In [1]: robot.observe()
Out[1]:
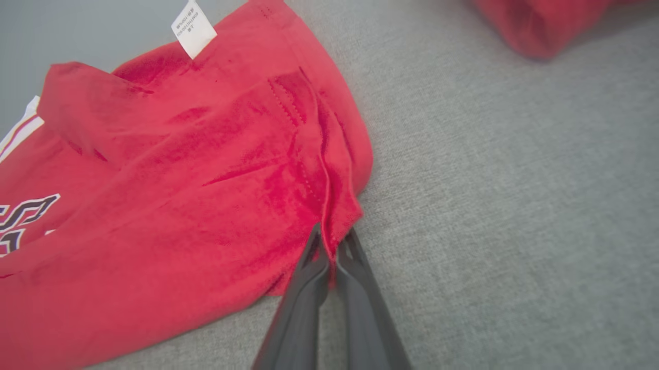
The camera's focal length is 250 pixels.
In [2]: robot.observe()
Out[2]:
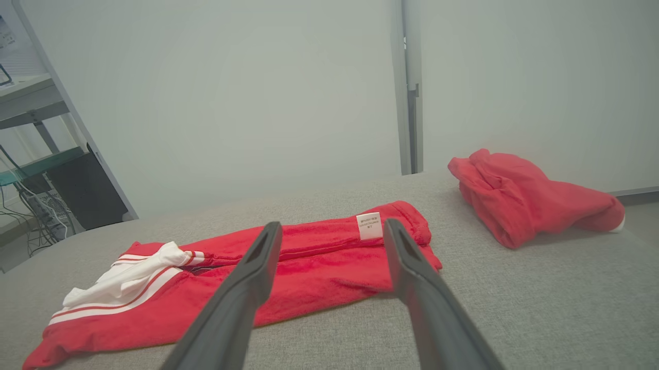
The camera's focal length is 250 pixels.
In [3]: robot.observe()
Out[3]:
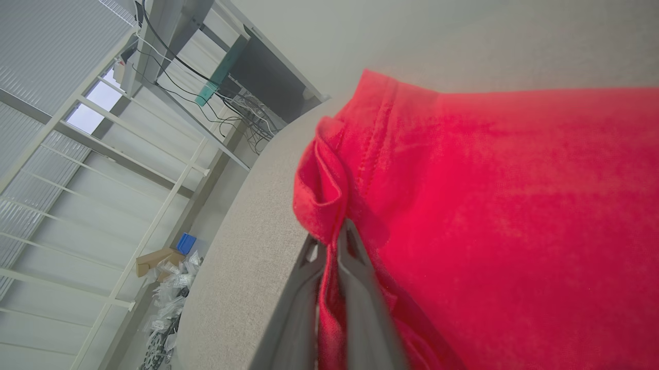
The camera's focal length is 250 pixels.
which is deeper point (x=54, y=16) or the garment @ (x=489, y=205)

point (x=54, y=16)

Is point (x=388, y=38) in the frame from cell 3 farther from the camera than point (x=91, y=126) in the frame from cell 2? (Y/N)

N

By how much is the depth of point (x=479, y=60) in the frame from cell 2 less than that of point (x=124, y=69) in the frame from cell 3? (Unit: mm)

409 millimeters

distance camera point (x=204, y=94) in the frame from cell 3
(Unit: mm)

1161 millimeters

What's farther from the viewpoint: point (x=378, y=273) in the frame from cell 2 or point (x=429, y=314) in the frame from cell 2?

point (x=378, y=273) in the frame from cell 2

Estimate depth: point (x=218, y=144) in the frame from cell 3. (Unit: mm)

1487 millimeters

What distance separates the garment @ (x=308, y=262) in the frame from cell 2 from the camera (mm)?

280 millimeters

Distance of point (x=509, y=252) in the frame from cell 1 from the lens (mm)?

84 millimeters

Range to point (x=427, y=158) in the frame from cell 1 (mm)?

105 millimeters

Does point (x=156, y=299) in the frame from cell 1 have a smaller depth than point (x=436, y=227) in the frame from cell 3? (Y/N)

Y

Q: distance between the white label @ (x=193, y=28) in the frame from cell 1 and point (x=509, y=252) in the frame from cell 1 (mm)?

220 millimeters

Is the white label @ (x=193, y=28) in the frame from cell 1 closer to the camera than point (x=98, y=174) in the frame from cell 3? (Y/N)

Y

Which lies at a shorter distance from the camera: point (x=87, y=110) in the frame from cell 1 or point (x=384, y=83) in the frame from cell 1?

point (x=384, y=83) in the frame from cell 1

